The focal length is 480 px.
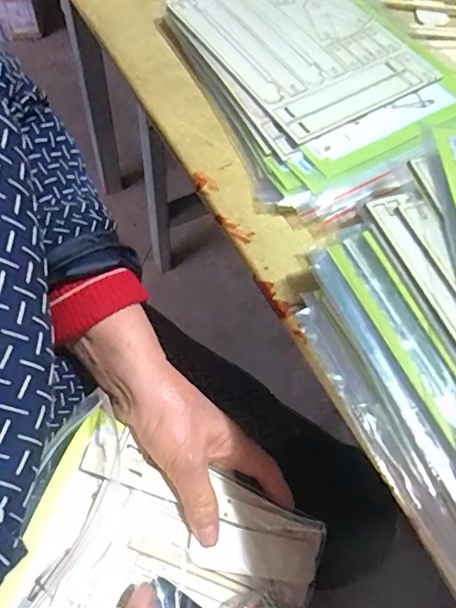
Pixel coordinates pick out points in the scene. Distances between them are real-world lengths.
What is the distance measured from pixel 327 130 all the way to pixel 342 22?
0.11 metres

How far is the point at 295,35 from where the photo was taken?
37.0 centimetres

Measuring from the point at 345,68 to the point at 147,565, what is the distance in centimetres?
36.3

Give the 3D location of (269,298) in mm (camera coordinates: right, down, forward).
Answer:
(24, -3, 286)

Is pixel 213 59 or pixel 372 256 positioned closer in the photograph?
pixel 372 256

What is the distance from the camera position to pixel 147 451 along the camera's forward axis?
0.31m

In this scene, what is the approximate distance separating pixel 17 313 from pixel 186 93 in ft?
0.81

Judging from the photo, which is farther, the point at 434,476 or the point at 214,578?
the point at 214,578

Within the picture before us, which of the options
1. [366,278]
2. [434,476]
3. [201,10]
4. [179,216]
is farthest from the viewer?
[179,216]

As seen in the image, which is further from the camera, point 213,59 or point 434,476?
point 213,59

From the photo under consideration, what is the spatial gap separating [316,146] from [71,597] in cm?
31.1

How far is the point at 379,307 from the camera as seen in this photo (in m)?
0.24

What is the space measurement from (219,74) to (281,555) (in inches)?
13.75

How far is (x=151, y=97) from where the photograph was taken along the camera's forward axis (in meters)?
0.35

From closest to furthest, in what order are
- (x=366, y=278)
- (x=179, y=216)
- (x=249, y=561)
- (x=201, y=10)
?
(x=366, y=278), (x=249, y=561), (x=201, y=10), (x=179, y=216)

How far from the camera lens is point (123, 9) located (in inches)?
16.04

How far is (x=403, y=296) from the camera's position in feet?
0.78

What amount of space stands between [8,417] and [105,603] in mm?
170

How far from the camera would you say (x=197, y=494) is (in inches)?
11.99

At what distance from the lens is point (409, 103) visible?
34.4 cm

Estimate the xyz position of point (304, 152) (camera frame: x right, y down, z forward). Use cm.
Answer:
(5.0, -10.0, 32.0)

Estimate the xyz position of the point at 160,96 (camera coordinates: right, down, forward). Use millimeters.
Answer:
(-50, -154, 354)

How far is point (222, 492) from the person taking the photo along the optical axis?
0.34 meters
